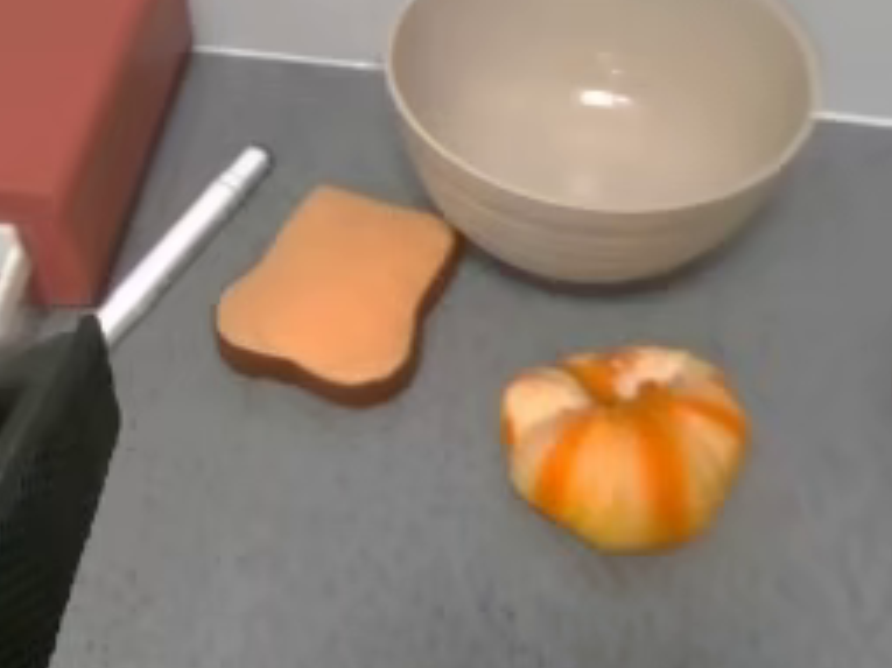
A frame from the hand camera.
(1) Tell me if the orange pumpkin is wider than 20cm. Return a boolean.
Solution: False
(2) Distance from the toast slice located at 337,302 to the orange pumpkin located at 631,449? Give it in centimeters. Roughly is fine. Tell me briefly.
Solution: 16cm
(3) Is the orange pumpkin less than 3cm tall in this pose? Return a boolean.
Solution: False
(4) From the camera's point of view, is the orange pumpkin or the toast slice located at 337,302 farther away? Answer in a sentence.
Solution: I think the toast slice.
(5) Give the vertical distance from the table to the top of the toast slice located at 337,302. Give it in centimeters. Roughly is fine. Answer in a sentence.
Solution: It reaches 2cm.
